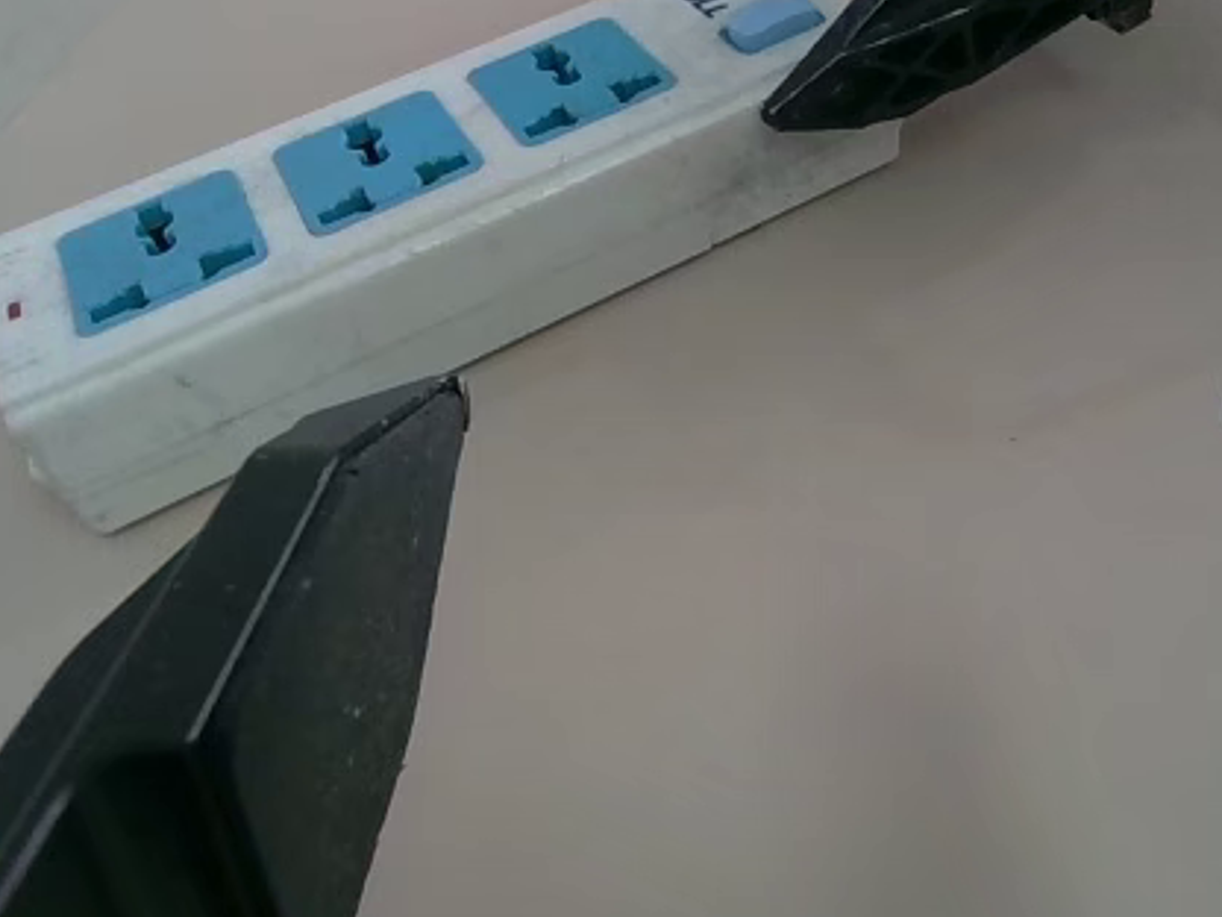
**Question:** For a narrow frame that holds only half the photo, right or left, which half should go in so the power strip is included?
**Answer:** Left.

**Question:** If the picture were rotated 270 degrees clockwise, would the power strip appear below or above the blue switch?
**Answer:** Below.

